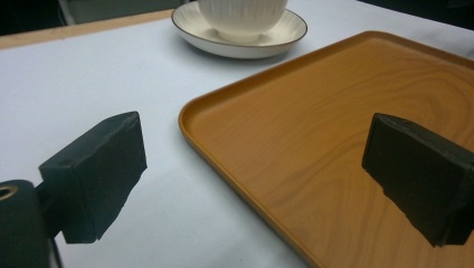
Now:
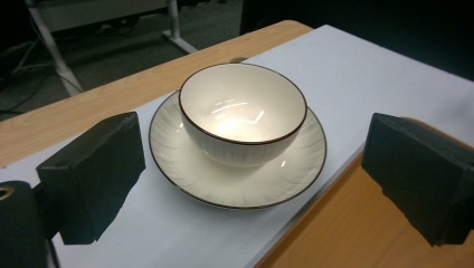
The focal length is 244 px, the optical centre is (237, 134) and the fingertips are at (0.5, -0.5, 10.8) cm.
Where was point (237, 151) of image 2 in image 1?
[236, 4]
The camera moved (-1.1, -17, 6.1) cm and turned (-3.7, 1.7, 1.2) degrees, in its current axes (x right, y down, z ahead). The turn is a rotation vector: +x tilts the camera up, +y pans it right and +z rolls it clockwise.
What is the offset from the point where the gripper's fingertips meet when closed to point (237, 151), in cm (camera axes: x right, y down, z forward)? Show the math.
Same point in image 1: (236, 4)
Lens distortion: small
Corrected for the turn = (236, 4) rotated by (3.7, -1.7, -1.2) degrees = (226, -17)
Parallax in y = -17 − 151 = -168 px
Pixels from centre = -17 − 134 = -151 px
Depth = (focal length × move down − pixels from centre × move ahead) ÷ parallax = (244 × (-17) − (-151) × 6.1) ÷ (-168) = (-4148 − (-921.1)) ÷ (-168) = -3226.9 ÷ (-168) = 19.2 cm
Right of the camera = (x − centre x) × depth ÷ focal length = (237 − 237) × 19.2 ÷ 244 = 0.0 cm
Down from the camera = (y − centre y) × depth ÷ focal length = (151 − 134) × 19.2 ÷ 244 = 1.3 cm
Offset = (right, down, depth) − fingertips = (0.0, 1.3, 19.2) − (0.5, -0.5, 10.8) = (-0.5, 1.8, 8.4) cm
Between the fingers? no
